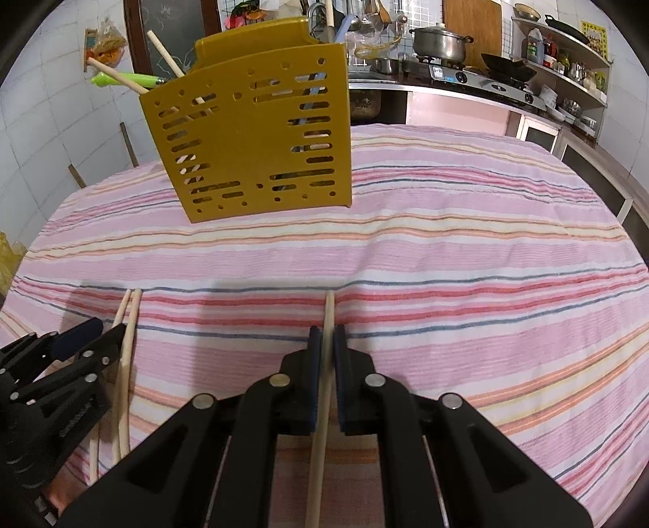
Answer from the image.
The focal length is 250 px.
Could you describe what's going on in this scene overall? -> Black robotic grippers reach over a table covered with a striped cloth, and one of them has a thin wooden stick between its jaws. More sticks and a container with slots are also on the table. Behind it is a kitchen with a stove, cookware and corner shelves.
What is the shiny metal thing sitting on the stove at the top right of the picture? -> It's a silver cooking pot with a lid.
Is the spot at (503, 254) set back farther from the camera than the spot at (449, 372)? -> yes
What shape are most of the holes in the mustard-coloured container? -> Elongated slots with rounded ends
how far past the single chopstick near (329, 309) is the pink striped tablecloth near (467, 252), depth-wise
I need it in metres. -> 0.021m
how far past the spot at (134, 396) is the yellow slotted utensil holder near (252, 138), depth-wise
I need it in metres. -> 0.053m
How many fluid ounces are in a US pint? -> 16 fluid ounces
